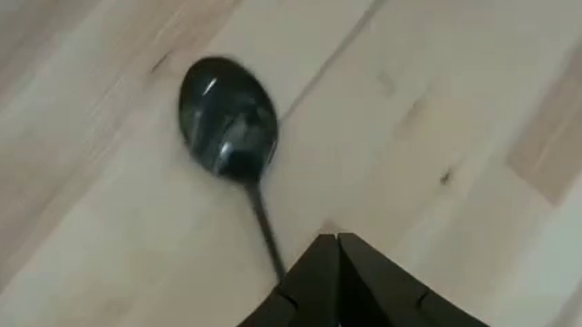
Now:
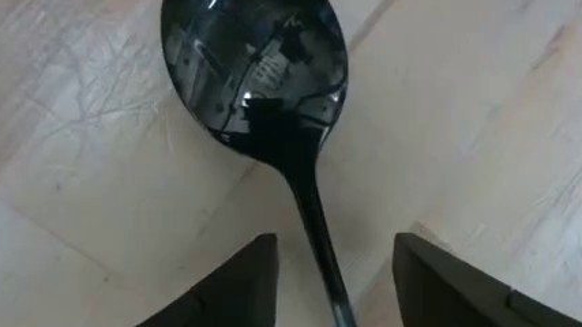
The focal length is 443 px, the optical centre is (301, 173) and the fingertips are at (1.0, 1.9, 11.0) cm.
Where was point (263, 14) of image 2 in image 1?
[235, 98]
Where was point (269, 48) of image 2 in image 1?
[238, 117]
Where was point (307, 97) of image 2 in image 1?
[258, 146]
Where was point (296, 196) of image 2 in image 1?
[253, 201]
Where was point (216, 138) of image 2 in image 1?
[205, 169]
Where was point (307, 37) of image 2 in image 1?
[260, 110]
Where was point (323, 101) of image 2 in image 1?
[264, 149]
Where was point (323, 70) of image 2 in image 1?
[270, 129]
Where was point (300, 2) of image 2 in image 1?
[255, 90]
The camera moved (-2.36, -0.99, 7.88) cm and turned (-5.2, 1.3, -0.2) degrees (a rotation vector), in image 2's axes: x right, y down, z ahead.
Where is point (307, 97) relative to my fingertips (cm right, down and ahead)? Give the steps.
In image 1: (258, 146)
Lens distortion: small
With the camera's turn undone = (258, 146) rotated by (5.2, -1.3, 0.2) degrees = (248, 105)
Shift in x = 248 - 307 = -59 px
Pixels from centre = 248 - 301 = -53 px
Depth = (focal length * move right - pixels from centre * move ahead) / shift = (443 * (-2.36) - (-53) * 7.88) / (-59) = (-1045.48 - (-417.64)) / (-59) = -627.84 / (-59) = 10.6 cm
Right of the camera = (x - centre x) * depth / focal length = (307 - 301) * 10.6 / 443 = 0.1 cm
Down from the camera = (y - centre y) * depth / focal length = (97 - 173) * 10.6 / 443 = -1.8 cm
Offset = (right, down, depth) - fingertips = (0.1, -1.8, 10.6) - (1.0, 1.9, 11.0) = (-0.9, -3.7, -0.4) cm
Between the fingers? no
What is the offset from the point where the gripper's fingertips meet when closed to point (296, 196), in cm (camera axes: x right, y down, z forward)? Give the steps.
In image 1: (253, 201)
Lens distortion: small
With the camera's turn undone = (253, 201) rotated by (5.2, -1.3, 0.2) degrees = (243, 161)
Shift in x = 243 - 296 = -53 px
Pixels from centre = 243 - 301 = -58 px
Depth = (focal length * move right - pixels from centre * move ahead) / shift = (443 * (-2.36) - (-58) * 7.88) / (-53) = (-1045.48 - (-457.04)) / (-53) = -588.44 / (-53) = 11.1 cm
Right of the camera = (x - centre x) * depth / focal length = (296 - 301) * 11.1 / 443 = -0.1 cm
Down from the camera = (y - centre y) * depth / focal length = (196 - 173) * 11.1 / 443 = 0.6 cm
Offset = (right, down, depth) - fingertips = (-0.1, 0.6, 11.1) - (1.0, 1.9, 11.0) = (-1.1, -1.3, 0.1) cm
Between the fingers? maybe
